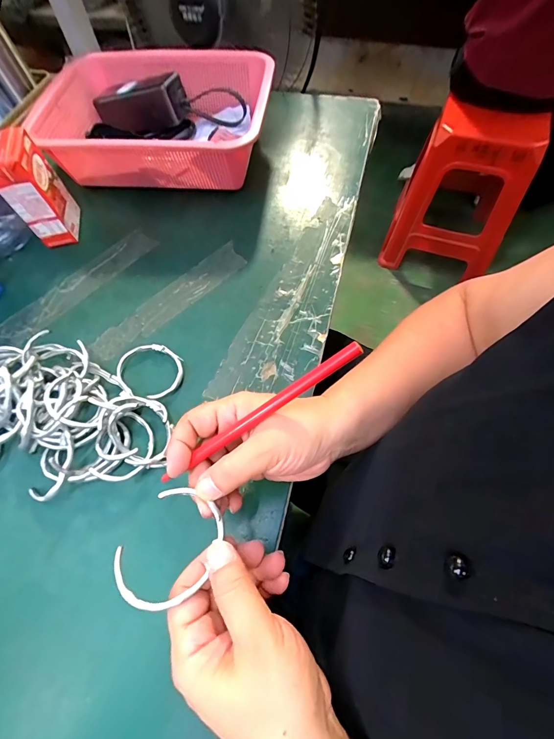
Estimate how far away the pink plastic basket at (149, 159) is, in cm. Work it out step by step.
Opposite edges: (25, 118), (262, 125)
True size ≈ 32.8 cm
Size in the image = sqrt((262 - 25)^2 + (125 - 118)^2) = 237 px
Focal length ≈ 340 px
Depth = focal length * true size / size in the image = 340 * 32.8 / 237 = 47.1 cm
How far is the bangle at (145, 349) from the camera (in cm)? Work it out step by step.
Opposite edges: (116, 371), (183, 371)
True size ≈ 6.8 cm
Size in the image = 183 - 116 = 67 px
Depth = focal length * true size / size in the image = 340 * 6.8 / 67 = 34.5 cm
